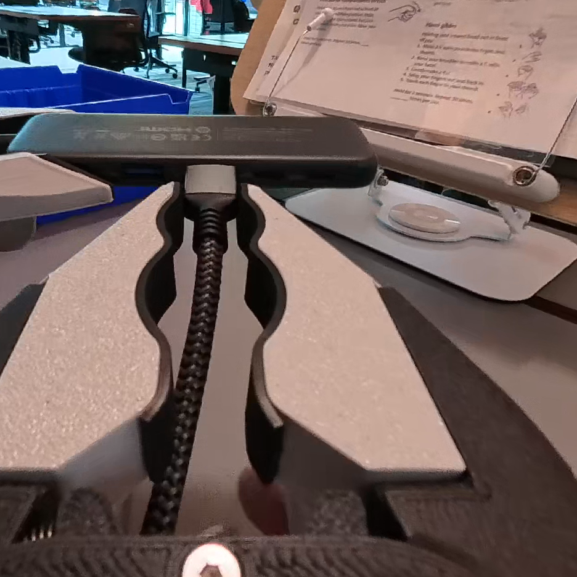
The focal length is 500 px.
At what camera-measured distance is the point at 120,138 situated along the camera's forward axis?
0.493 ft

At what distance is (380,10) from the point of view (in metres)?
0.369

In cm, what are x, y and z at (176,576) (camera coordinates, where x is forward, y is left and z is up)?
(5.3, 1.2, -2.8)

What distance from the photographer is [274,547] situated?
56 mm

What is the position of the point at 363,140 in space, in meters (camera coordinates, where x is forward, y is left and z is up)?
(0.168, -0.024, 0.051)

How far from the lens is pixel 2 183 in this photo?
0.423 feet

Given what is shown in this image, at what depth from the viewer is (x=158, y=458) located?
0.257ft

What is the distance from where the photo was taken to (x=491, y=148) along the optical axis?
320 mm

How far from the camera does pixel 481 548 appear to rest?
0.209ft

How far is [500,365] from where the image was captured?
32.2 cm

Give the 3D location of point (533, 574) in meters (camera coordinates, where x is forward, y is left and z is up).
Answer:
(0.062, -0.025, -0.030)

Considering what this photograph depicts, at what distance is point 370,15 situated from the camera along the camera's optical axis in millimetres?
373
